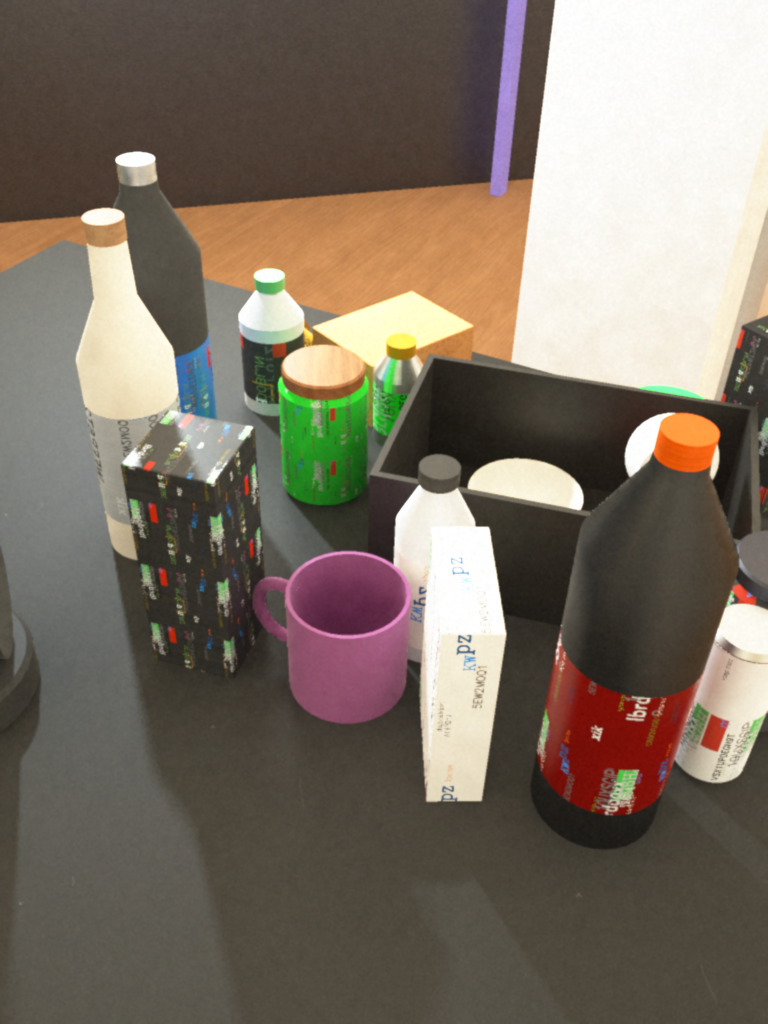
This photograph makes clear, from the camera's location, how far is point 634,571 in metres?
0.522

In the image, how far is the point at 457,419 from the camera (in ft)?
3.164

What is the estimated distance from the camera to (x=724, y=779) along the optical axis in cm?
70.2

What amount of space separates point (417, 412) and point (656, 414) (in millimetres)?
218

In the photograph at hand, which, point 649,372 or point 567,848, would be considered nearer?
point 567,848

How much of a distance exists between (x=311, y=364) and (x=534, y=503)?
253mm

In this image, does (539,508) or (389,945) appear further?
(539,508)

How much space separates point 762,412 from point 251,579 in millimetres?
490

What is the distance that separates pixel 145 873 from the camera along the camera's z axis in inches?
25.33

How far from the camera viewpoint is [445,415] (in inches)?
38.01

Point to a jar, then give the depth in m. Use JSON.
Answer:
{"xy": [324, 424], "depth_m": 0.878}

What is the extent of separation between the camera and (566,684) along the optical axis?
0.600 meters

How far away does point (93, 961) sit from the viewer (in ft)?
1.960

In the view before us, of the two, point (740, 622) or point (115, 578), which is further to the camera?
point (115, 578)

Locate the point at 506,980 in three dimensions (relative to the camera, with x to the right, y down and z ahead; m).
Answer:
(0.074, 0.282, 0.595)

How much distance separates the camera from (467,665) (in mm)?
603

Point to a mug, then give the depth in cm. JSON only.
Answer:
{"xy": [343, 607], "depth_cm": 78.9}

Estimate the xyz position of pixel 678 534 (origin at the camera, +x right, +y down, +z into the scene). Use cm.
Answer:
(15.3, 1.2, 51.2)

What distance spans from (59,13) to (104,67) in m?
0.215
